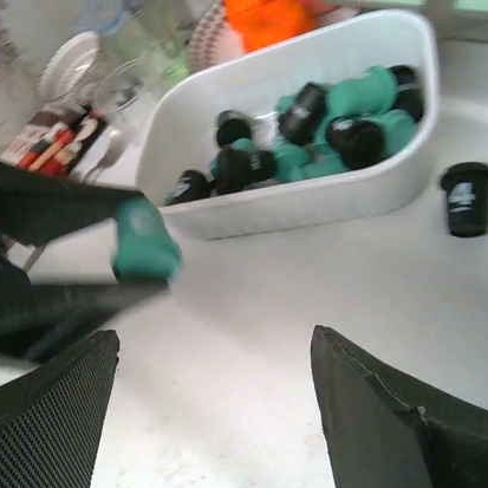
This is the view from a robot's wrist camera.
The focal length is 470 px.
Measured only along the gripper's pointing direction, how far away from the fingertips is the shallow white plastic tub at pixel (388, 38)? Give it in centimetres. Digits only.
29.5
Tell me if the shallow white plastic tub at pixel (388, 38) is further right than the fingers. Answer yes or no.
yes
